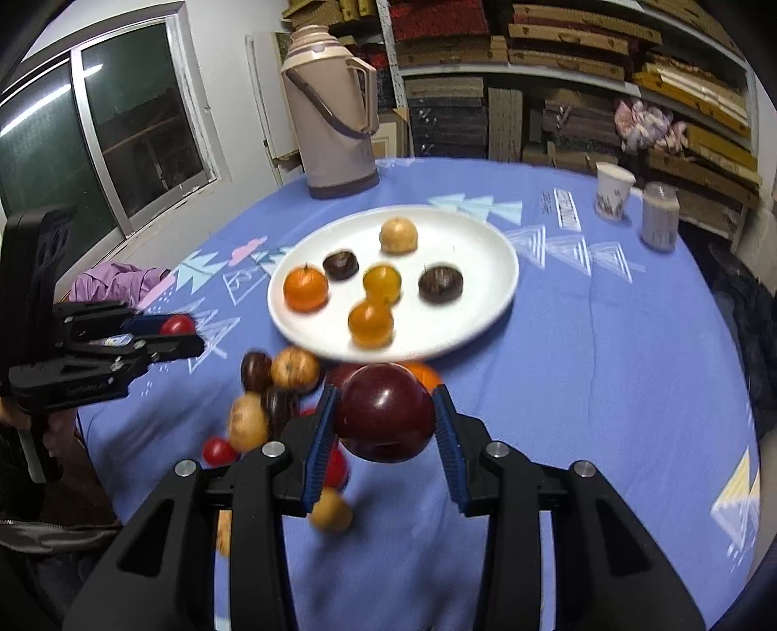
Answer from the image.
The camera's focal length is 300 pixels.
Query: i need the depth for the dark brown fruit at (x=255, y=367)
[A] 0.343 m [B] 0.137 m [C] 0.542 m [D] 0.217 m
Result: D
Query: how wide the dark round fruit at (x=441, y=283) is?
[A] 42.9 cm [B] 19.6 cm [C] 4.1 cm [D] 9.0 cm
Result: C
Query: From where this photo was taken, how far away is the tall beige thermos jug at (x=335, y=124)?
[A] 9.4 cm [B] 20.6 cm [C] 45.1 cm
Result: C
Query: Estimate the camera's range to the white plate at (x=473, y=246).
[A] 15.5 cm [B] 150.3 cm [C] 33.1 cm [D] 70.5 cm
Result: C
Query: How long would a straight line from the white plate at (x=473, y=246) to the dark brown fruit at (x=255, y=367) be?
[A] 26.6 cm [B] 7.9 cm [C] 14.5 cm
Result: A
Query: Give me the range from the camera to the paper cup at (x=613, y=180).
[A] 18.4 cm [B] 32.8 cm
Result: B
